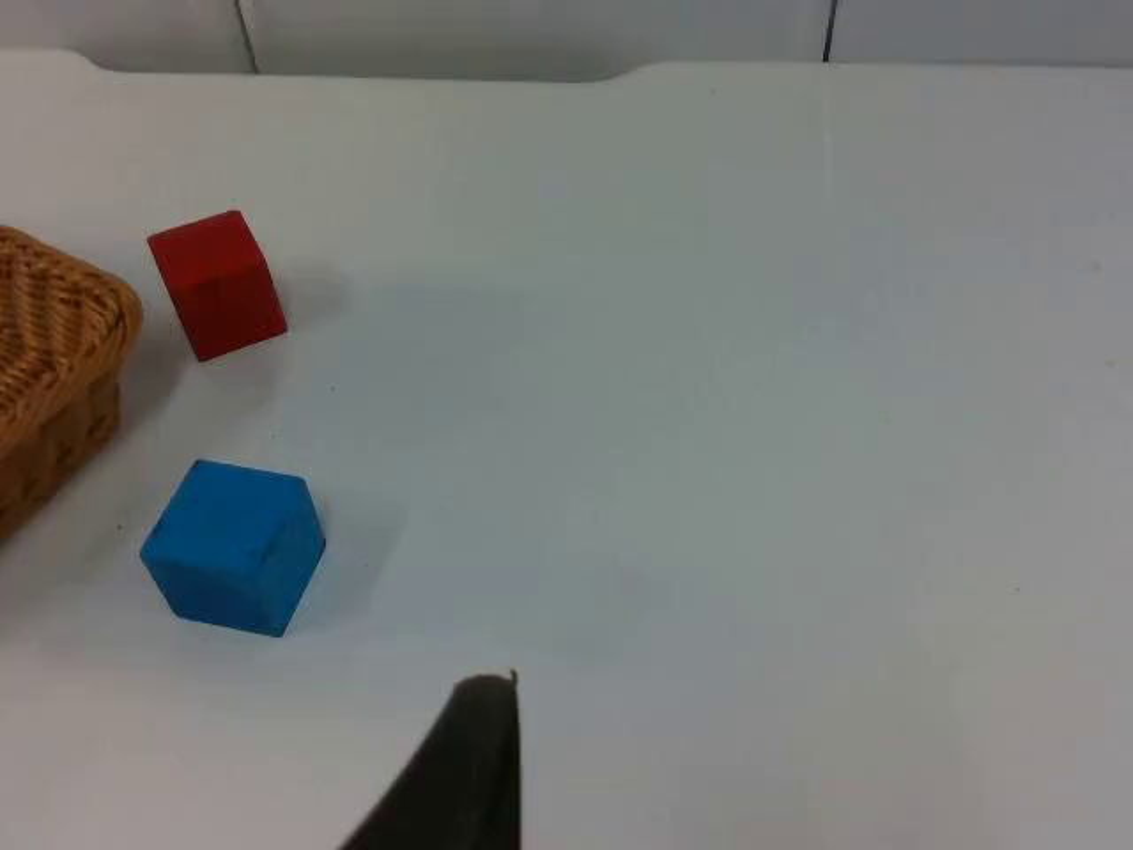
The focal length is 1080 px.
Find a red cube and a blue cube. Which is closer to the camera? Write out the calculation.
Red cube: at (209, 257), depth ≈ 53.8 cm
Blue cube: at (234, 548), depth ≈ 42.4 cm
Depths: 42.4 < 53.8
Answer: blue cube
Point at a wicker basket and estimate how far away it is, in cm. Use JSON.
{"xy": [68, 314], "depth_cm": 52.0}
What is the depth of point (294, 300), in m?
0.59
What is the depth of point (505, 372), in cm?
54.7
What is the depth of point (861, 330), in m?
0.56
